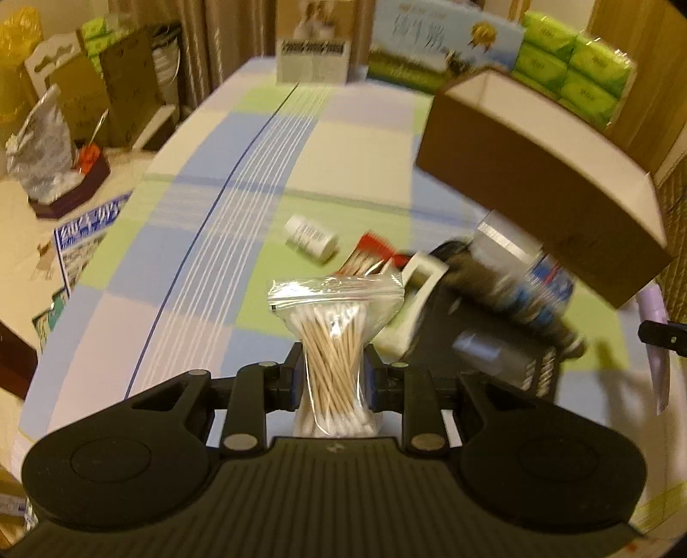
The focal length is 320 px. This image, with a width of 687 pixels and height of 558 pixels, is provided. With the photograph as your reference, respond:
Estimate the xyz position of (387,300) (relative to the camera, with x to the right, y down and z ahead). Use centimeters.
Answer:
(2.6, 1.3, 16.1)

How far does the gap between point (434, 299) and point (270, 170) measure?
255 mm

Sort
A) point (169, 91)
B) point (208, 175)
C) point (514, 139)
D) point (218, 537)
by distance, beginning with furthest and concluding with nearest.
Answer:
point (169, 91) > point (208, 175) > point (514, 139) > point (218, 537)

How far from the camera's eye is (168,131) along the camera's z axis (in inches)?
45.65

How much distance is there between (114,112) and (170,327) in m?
0.981

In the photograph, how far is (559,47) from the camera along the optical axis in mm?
407

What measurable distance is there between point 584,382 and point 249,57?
1.714 metres

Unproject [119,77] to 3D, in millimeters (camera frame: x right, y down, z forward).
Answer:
(-727, -657, 739)

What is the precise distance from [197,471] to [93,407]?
0.797 ft

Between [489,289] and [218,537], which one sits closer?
[218,537]

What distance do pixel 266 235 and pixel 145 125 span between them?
111.4cm

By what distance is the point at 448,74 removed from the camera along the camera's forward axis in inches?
19.39

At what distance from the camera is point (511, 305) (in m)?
0.212

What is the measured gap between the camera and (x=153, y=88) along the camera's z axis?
101.5 centimetres

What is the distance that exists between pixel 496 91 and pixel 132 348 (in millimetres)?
627

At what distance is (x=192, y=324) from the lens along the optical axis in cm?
25.3

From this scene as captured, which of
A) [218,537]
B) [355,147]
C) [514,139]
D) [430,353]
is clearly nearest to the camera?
[218,537]

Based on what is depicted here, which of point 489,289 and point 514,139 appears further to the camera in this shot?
point 514,139

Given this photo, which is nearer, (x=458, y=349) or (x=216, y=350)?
(x=458, y=349)

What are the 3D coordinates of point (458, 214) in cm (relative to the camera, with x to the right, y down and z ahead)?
(14.6, -7.1, 35.8)

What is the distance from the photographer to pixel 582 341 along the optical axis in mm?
204

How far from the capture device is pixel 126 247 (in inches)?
11.54

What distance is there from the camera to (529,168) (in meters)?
0.285
